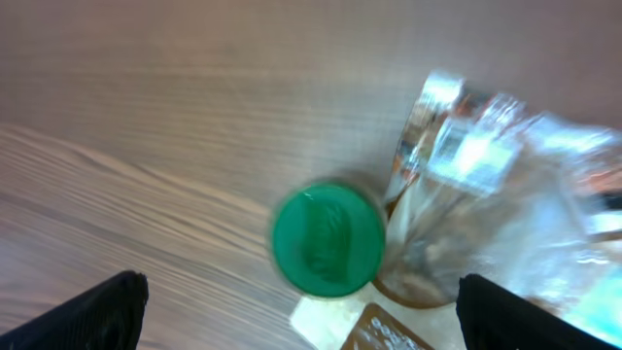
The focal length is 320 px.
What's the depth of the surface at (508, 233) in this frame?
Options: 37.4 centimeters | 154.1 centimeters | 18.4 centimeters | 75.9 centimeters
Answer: 18.4 centimeters
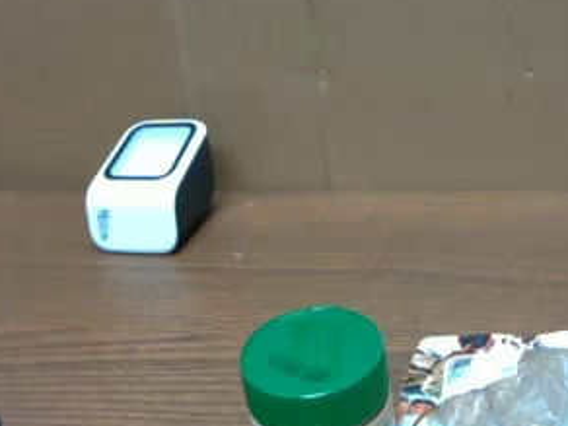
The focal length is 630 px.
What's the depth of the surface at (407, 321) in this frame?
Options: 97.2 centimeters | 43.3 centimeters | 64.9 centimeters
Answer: 43.3 centimeters
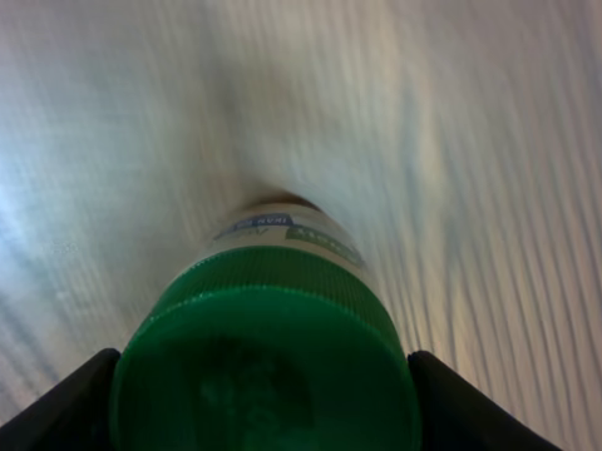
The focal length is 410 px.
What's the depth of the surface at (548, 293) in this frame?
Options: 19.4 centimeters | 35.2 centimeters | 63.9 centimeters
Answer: 19.4 centimeters
